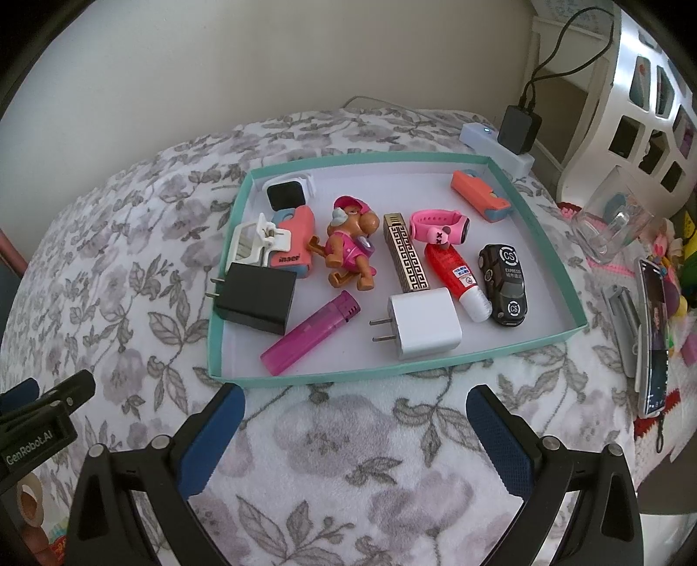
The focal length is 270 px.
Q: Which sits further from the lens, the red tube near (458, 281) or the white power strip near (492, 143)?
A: white power strip
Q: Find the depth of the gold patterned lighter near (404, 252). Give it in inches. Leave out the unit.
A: 7.9
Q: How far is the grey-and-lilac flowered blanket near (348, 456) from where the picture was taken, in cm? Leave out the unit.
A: 15.5
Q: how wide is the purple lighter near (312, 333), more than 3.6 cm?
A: no
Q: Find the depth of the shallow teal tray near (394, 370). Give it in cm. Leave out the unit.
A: 16.2
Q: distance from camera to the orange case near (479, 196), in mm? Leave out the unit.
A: 236
